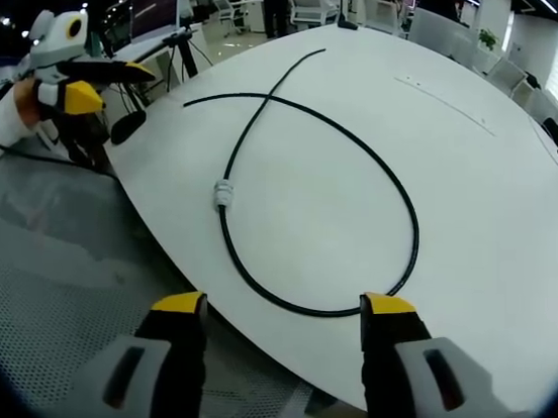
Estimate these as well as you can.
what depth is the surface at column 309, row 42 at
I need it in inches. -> 21.2 inches.
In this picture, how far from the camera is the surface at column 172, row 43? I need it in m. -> 0.336 metres.
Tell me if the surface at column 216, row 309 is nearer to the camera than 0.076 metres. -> Nope.
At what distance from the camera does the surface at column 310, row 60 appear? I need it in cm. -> 44.5 centimetres.
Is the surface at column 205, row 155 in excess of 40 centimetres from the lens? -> Nope.
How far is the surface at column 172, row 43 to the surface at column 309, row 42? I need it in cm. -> 43.6 centimetres.
